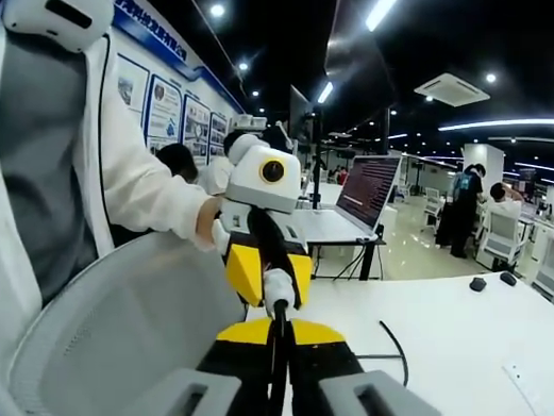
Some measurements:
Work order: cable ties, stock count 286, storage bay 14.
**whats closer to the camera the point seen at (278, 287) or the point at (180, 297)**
Of the point seen at (278, 287) and the point at (180, 297), the lower depth value goes to the point seen at (278, 287).

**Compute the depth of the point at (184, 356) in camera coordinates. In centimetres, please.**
The camera's distance to the point at (184, 356) comes out to 25.2 cm.

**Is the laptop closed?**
No, the laptop is open with its screen showing.

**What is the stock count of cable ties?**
286 cable ties

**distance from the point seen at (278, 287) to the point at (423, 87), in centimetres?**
From the point seen at (278, 287) to the point at (423, 87) it is 349.6 cm.

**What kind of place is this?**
An open-plan office or lab

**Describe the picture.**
A person in a white top holds a white, black and yellow handheld device beside a white table, with an open laptop, office chairs and other people in the room behind.

